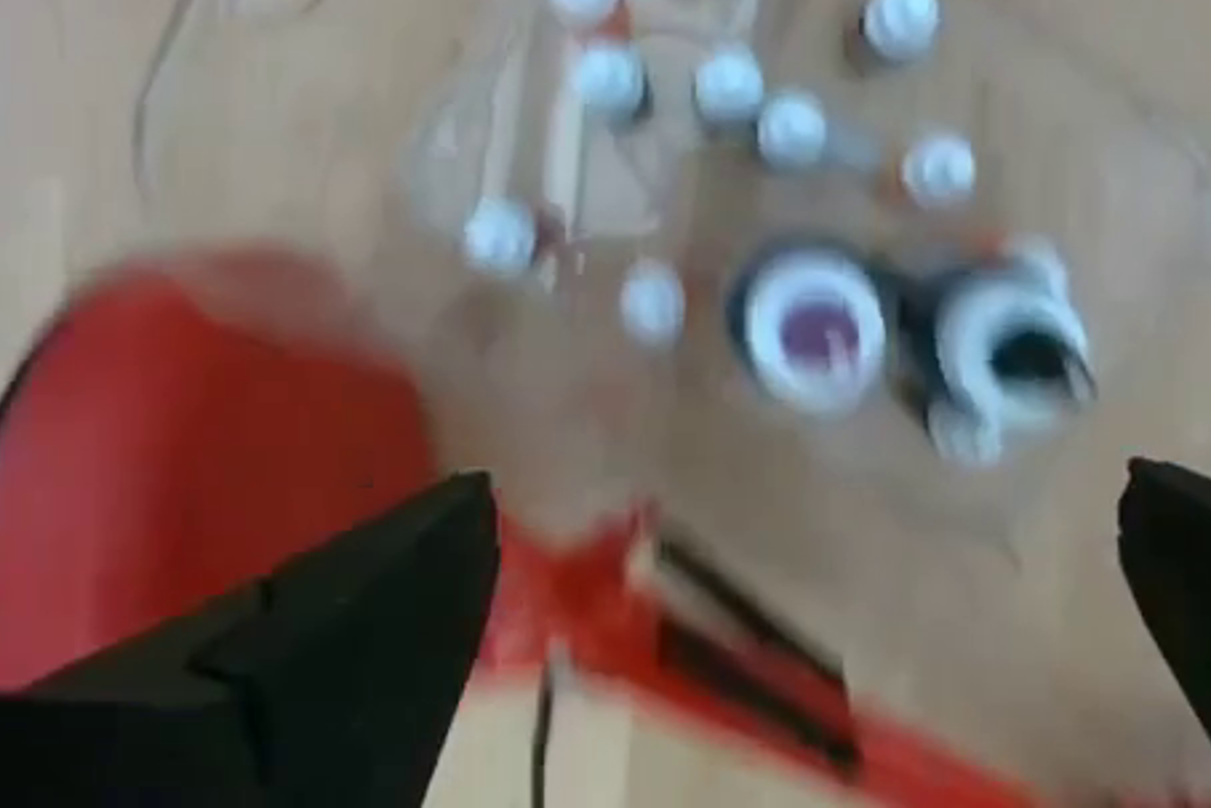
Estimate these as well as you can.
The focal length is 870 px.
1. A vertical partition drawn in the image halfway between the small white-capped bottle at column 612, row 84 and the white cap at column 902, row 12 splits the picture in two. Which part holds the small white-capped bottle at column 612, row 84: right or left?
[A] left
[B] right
[A]
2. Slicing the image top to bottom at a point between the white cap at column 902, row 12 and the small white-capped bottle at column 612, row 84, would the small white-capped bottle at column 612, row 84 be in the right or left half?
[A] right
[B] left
[B]
